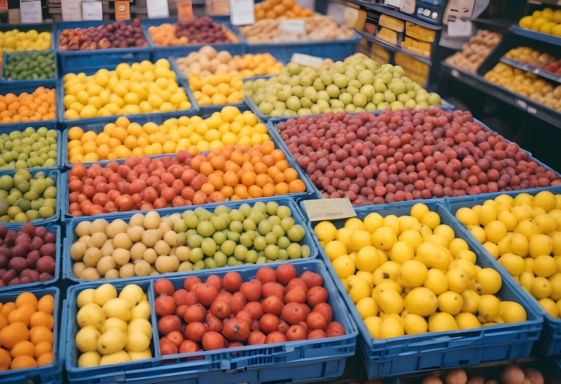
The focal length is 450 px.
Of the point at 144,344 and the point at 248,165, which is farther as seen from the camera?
the point at 248,165

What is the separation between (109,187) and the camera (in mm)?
2453

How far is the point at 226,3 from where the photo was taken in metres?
4.42

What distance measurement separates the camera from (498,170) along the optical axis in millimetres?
2731

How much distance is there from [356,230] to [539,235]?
83 cm

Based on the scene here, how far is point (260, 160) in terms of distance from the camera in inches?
106

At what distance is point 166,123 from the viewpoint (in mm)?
3226

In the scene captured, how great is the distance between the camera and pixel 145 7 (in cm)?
426

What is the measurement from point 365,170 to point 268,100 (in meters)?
1.29

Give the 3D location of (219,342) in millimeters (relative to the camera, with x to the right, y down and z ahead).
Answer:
(-225, 556, 1641)

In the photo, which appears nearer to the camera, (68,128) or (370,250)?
(370,250)

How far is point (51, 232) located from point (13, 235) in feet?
0.69

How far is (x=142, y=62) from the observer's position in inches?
156

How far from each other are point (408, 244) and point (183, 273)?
1.02 meters

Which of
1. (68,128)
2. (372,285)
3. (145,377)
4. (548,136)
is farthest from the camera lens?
(548,136)

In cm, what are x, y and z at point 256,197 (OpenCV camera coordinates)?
(-14, 3, 253)

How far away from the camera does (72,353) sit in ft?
5.19

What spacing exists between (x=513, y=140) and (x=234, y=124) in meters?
2.70

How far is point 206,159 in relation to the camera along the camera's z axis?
270 cm

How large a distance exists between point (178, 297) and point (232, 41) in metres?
3.53

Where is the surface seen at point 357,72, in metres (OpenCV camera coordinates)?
(0.63, -0.98, 3.68)

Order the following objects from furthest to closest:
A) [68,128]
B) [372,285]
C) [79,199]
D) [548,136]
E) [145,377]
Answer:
1. [548,136]
2. [68,128]
3. [79,199]
4. [372,285]
5. [145,377]

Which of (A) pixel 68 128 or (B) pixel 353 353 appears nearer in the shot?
(B) pixel 353 353
